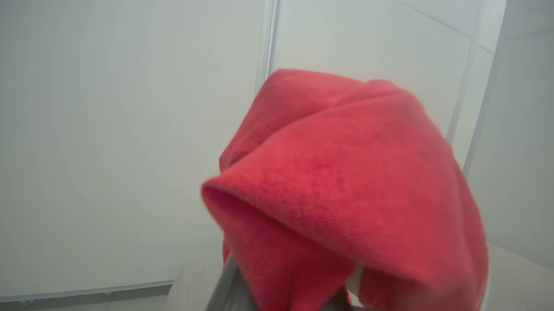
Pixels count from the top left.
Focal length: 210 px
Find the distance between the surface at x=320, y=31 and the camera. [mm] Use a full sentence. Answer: The estimated depth of the surface at x=320, y=31 from the camera is 736 millimeters.
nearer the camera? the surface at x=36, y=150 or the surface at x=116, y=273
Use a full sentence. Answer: Depth-wise, of the surface at x=36, y=150 and the surface at x=116, y=273, the nearer is the surface at x=36, y=150.
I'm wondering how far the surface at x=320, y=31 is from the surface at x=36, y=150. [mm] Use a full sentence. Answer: A straight line from the surface at x=36, y=150 to the surface at x=320, y=31 would be 910 millimeters long.
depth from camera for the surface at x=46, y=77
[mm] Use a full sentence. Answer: Seen from the camera, the surface at x=46, y=77 lies at a depth of 495 millimeters.
